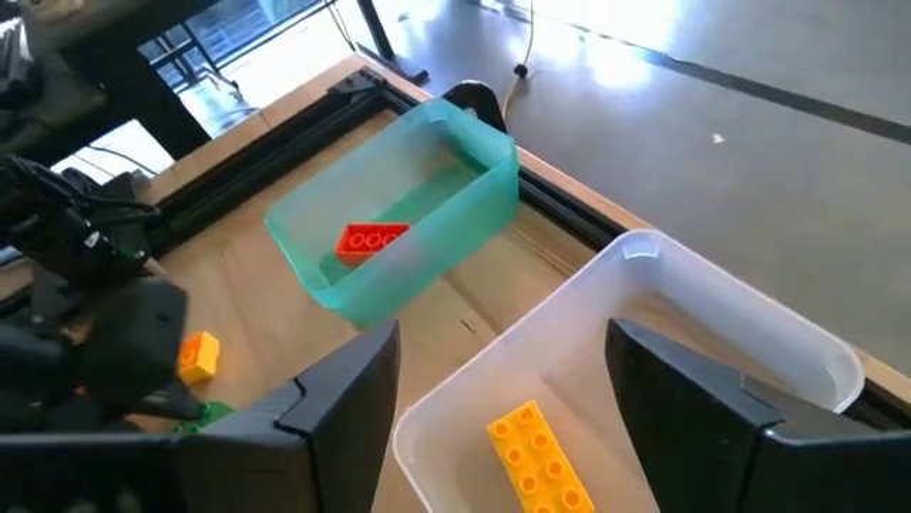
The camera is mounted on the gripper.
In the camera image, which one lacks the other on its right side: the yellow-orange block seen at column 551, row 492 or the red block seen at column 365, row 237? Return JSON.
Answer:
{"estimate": "the yellow-orange block"}
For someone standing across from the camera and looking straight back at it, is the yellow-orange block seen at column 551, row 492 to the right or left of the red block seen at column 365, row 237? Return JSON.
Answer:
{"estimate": "left"}
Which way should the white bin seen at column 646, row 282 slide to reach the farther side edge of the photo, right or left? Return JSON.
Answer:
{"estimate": "left"}
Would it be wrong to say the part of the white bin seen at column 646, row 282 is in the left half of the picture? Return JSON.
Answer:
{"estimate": "yes"}
